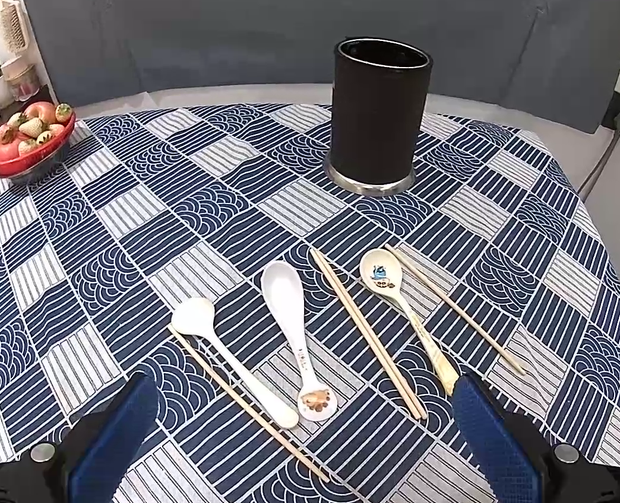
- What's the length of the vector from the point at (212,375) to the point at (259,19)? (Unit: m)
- 0.543m
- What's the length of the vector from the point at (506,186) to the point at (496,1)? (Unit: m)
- 0.322m
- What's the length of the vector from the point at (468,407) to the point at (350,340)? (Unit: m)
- 0.215m
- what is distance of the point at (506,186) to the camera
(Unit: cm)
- 45.5cm
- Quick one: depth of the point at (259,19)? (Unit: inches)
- 20.3in
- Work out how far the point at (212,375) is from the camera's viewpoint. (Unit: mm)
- 281mm
